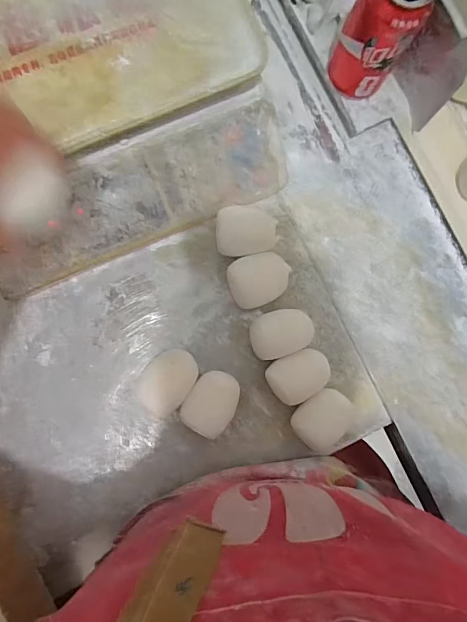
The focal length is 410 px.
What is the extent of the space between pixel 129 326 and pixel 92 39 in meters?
0.266

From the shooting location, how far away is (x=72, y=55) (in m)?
0.385

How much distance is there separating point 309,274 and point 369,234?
8.5 centimetres

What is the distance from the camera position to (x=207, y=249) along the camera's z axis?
468mm

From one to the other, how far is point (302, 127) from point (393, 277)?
7.96 inches

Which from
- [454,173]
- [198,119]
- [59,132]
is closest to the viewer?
[59,132]

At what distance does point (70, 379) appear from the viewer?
0.445 metres

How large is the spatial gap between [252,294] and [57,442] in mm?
267

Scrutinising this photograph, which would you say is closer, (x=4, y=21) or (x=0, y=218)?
(x=0, y=218)

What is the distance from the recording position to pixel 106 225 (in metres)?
0.431

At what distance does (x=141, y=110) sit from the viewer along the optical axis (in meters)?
0.379

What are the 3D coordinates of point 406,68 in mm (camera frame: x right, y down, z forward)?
(189, -262, 478)

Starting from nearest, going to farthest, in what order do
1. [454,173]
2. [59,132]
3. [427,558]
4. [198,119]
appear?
[427,558], [59,132], [198,119], [454,173]

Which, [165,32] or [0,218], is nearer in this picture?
[0,218]

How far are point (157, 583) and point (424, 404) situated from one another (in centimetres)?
36.3

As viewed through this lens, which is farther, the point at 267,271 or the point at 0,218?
the point at 267,271

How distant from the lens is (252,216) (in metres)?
0.438

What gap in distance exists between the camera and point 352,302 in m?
0.473

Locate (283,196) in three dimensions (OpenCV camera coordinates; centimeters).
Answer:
(5.6, -12.8, 48.1)

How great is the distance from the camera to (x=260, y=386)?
1.479 feet

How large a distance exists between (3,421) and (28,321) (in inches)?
4.36

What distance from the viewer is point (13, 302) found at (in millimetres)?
445

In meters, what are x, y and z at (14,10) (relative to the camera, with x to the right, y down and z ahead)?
(-0.195, -0.264, 0.386)
